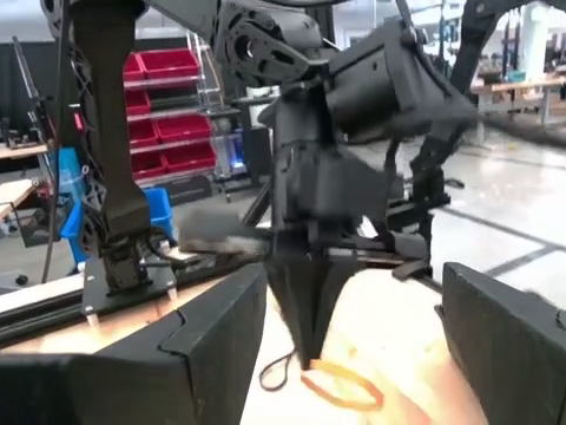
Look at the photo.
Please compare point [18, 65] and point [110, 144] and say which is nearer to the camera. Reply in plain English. When point [18, 65] and point [110, 144] are compared by distance to the camera, the closer is point [110, 144].
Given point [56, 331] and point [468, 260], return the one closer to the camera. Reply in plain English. In the comparison between point [56, 331] and point [468, 260], the closer to the camera is point [56, 331].
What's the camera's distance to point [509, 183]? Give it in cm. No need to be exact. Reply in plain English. From where the picture was taken, point [509, 183] is about 339 centimeters away.
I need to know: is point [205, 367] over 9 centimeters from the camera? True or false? false
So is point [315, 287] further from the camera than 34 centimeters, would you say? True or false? false
